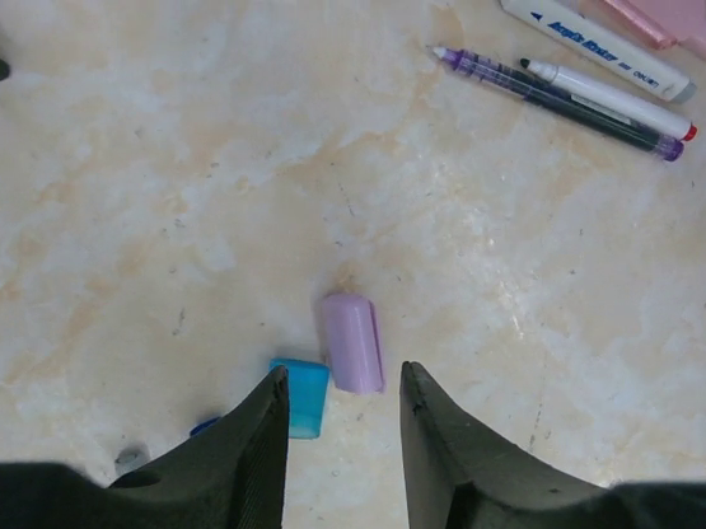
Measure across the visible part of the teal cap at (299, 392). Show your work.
Real size ~ 3.3 cm
Opposite edges: (299, 360), (299, 439)
Size in the image = 439 - 360 = 79 px
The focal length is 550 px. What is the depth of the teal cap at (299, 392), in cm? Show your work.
Depth = focal length * real size / size in the image = 550 * 3.3 / 79 = 23.0 cm
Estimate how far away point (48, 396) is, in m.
0.230
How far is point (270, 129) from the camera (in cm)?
22.6
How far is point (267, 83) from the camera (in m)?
0.224
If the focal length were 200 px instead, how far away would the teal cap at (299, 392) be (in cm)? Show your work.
Depth = focal length * real size / size in the image = 200 * 3.3 / 79 = 8.4 cm
